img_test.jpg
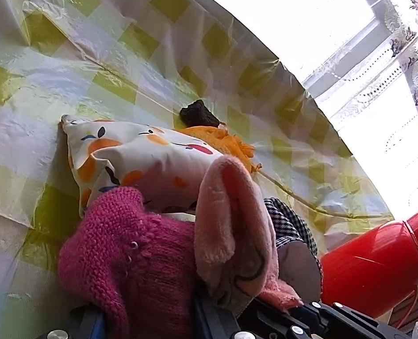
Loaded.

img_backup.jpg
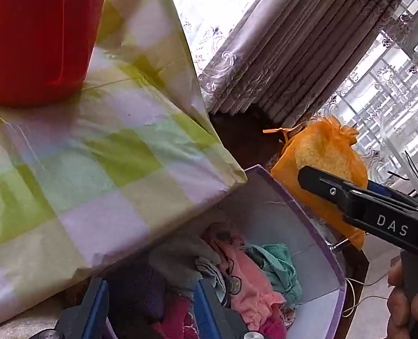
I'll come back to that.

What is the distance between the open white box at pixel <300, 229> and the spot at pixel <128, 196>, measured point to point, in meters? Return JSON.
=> {"estimate_m": 0.292}
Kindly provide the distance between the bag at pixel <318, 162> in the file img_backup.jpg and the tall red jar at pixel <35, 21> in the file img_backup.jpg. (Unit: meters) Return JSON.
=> {"estimate_m": 0.254}
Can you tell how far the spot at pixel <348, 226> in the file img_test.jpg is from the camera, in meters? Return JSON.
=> {"estimate_m": 0.535}
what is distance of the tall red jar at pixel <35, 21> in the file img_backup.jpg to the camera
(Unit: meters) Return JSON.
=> {"estimate_m": 0.160}
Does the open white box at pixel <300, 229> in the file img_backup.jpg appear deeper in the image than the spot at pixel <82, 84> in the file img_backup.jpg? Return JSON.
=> {"estimate": true}
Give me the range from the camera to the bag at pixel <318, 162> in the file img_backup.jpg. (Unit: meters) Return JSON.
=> {"estimate_m": 0.218}
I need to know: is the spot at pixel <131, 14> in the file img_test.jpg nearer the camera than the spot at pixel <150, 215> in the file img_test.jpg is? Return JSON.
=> {"estimate": false}
